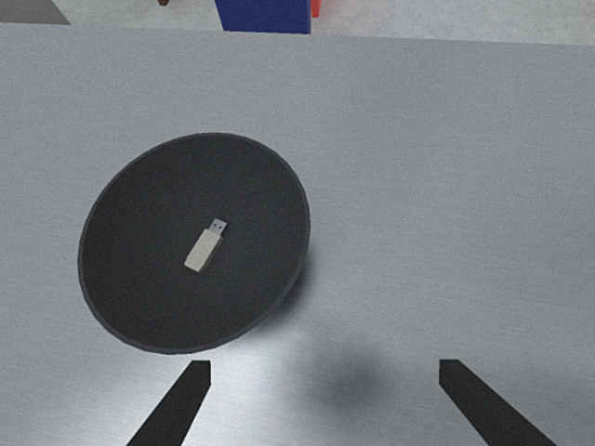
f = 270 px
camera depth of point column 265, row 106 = 28.9 centimeters
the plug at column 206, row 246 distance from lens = 22.0 centimeters
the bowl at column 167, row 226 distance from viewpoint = 22.8 centimeters
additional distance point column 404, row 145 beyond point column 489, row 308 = 5.9 centimeters
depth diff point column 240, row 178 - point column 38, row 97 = -8.8 centimeters
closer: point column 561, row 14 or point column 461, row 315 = point column 461, row 315
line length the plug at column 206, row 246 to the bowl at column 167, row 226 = 4.1 centimeters
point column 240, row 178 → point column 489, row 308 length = 21.9 centimeters
